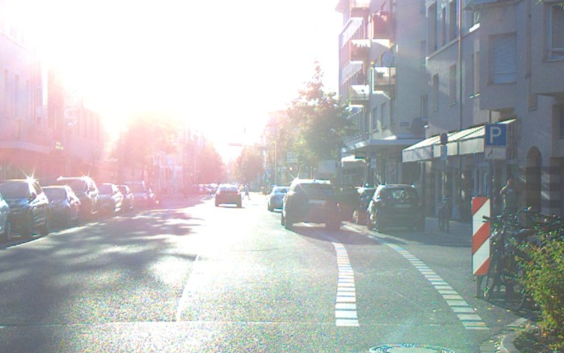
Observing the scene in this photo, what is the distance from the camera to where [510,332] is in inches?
435

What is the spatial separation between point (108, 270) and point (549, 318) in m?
9.43

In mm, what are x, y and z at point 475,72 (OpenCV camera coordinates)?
(7735, -3937, 41805)

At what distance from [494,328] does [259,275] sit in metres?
6.35

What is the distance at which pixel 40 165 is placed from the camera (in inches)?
2205

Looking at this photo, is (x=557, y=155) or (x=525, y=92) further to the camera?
(x=525, y=92)

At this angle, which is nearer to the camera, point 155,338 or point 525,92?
point 155,338

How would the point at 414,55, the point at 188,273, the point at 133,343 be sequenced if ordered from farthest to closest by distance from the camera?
1. the point at 414,55
2. the point at 188,273
3. the point at 133,343

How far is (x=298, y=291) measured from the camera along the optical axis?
1461cm

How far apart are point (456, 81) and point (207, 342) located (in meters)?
38.3

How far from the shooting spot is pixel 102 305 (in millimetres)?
12829

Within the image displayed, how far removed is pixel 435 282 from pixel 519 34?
2097 centimetres

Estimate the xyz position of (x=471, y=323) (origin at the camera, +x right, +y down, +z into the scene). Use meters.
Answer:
(2.09, 1.54, 11.58)

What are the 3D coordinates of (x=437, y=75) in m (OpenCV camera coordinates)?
(7.39, -4.59, 49.79)

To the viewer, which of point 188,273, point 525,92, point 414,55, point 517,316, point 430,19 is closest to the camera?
point 517,316

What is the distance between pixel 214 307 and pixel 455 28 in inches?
1430

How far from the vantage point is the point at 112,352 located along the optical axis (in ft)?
31.2

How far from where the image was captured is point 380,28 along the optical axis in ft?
204

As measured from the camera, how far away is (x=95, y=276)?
55.2 ft

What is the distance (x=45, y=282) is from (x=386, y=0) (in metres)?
52.5

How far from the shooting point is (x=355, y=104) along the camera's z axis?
74377 mm

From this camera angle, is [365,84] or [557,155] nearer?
[557,155]

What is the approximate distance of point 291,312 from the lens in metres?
12.4
